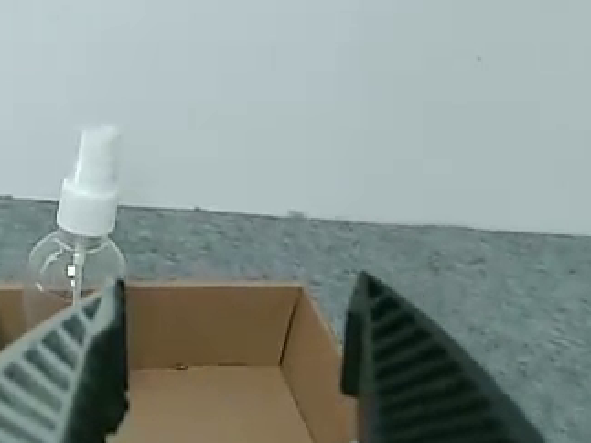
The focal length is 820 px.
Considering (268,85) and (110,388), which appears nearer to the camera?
(110,388)

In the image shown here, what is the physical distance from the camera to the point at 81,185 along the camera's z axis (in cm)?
30.6

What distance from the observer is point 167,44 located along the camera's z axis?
49.1cm

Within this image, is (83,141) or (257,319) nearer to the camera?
(83,141)

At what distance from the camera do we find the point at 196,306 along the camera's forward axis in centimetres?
40.2

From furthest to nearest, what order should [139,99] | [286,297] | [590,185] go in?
[590,185], [139,99], [286,297]

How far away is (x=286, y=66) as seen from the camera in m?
0.52

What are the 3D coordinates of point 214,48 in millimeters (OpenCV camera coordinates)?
(-49, -107, 500)

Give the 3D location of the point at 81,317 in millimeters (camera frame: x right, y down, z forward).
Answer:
(-30, 13, 114)

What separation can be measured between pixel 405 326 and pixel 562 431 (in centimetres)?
38.1

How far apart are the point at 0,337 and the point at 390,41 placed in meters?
0.30

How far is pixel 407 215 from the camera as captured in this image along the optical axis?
61.3cm

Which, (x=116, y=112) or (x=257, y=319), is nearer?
(x=257, y=319)

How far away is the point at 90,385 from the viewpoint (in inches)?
4.11

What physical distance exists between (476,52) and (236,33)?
0.16 meters

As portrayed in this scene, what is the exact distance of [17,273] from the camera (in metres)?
0.45

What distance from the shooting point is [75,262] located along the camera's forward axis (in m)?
0.32

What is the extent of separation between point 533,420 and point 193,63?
28.0cm

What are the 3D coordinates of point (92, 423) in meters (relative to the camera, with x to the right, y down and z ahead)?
(-0.025, 0.025, 0.103)

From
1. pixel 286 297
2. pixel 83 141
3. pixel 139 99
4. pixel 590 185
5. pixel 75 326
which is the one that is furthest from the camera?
pixel 590 185

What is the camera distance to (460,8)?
531 millimetres

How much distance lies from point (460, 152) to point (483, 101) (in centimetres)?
4.1

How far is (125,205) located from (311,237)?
0.13 m
